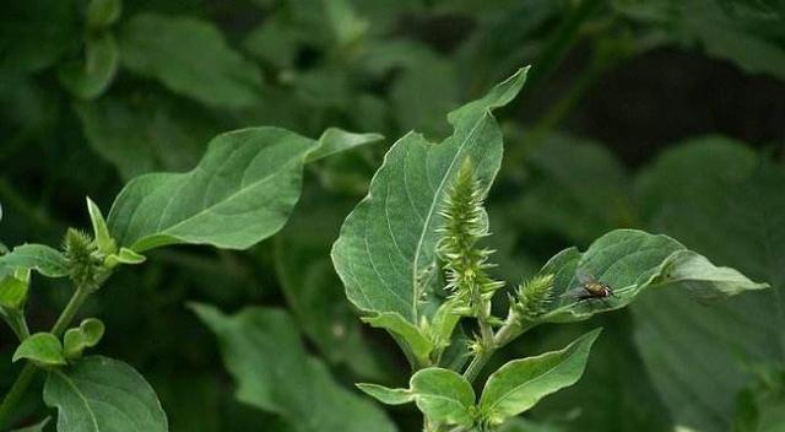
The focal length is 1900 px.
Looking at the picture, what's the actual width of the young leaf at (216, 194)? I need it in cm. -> 2 centimetres
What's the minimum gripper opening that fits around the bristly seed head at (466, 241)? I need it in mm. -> 8 millimetres
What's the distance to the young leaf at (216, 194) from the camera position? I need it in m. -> 0.34 metres
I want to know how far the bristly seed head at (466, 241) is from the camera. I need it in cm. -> 29 centimetres
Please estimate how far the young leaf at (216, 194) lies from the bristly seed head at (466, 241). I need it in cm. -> 6 centimetres
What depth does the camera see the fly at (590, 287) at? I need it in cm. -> 30 centimetres
